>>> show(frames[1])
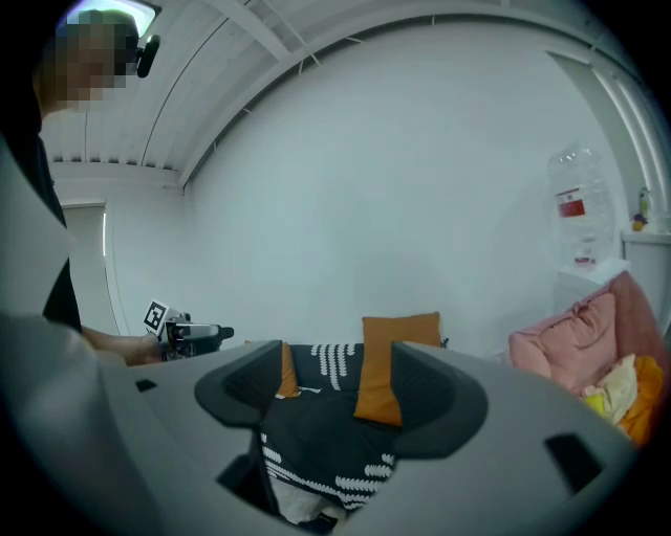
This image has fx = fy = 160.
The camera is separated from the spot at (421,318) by sixty-six centimetres.
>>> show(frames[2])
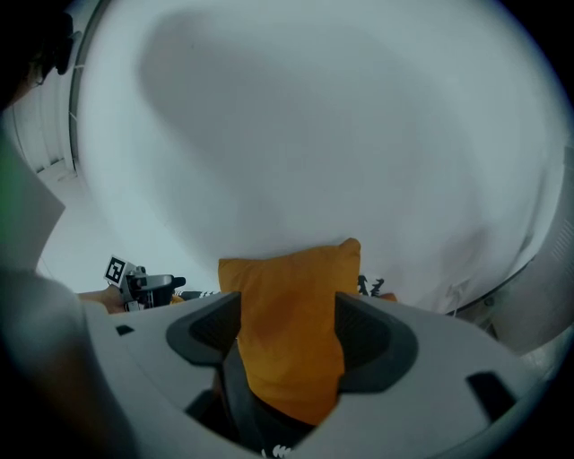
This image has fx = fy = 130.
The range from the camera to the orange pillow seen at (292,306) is twenty-one centimetres.
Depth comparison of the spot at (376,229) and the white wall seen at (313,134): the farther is the spot at (376,229).
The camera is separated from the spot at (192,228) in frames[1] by one hundred sixty centimetres.
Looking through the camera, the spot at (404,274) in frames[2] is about twenty-six centimetres away.
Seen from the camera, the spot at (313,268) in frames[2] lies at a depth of twenty-two centimetres.
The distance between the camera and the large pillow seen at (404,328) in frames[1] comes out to sixty-seven centimetres.
